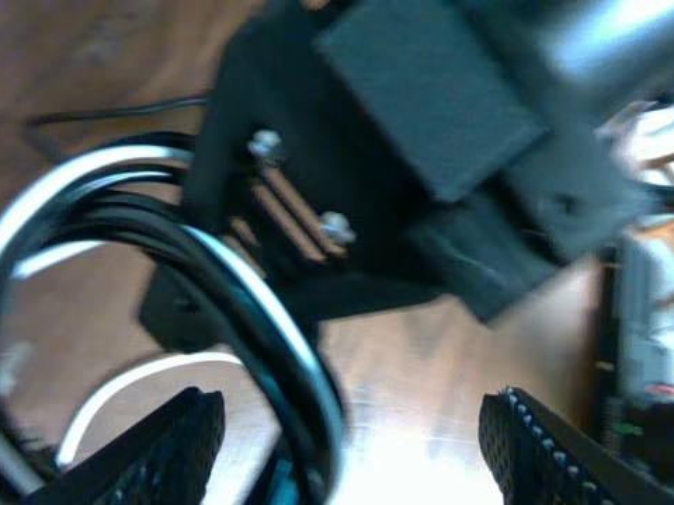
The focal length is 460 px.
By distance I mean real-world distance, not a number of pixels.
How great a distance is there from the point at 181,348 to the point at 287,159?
2.31 inches

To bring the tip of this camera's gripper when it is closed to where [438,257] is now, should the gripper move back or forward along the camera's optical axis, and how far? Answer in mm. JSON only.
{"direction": "back", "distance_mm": 29}

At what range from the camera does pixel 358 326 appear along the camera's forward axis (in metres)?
0.28

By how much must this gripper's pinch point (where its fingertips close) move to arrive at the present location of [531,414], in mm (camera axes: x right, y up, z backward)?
(32, 5, 16)

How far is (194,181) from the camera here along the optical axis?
9.6 centimetres

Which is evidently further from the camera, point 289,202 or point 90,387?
point 90,387

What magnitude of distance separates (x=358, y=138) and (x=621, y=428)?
37.0 cm

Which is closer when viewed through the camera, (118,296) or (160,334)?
(160,334)

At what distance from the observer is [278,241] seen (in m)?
0.10

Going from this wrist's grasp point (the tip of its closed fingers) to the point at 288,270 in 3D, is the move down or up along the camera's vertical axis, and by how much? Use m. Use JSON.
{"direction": "up", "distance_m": 0.030}

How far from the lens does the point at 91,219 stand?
0.10 meters

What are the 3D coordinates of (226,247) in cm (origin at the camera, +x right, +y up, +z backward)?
(-2.3, 0.1, -9.7)

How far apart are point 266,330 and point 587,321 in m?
0.40

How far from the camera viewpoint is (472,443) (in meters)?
0.30

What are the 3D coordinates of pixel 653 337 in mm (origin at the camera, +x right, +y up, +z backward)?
(294, -79, -409)

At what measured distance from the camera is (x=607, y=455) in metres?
0.06

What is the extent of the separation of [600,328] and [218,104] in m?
0.42

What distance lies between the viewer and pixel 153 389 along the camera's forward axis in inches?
8.53

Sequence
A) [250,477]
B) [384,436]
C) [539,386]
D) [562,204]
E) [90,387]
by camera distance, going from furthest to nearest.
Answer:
[539,386]
[384,436]
[250,477]
[90,387]
[562,204]

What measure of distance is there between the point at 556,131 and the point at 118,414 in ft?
0.70

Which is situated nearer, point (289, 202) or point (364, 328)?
point (289, 202)

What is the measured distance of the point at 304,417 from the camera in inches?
3.52

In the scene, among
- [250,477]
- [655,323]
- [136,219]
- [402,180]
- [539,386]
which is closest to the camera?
[402,180]

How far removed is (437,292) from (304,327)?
0.03 metres

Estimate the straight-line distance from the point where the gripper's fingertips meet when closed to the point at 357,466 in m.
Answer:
0.18

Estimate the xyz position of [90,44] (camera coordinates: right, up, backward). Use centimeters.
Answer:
(-13.3, 11.3, -25.0)

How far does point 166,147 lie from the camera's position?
3.90 inches
